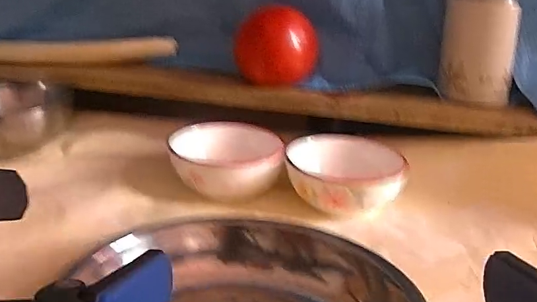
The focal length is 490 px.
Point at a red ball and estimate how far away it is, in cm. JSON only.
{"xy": [278, 43], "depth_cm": 38.1}
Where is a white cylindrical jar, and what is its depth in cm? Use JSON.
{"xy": [479, 39], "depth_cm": 38.4}
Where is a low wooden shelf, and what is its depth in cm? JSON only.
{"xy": [388, 105], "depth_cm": 38.1}
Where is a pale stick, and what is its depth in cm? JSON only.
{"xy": [72, 50], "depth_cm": 41.5}
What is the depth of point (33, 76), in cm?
40.8
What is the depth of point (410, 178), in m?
0.39
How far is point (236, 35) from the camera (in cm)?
39.7
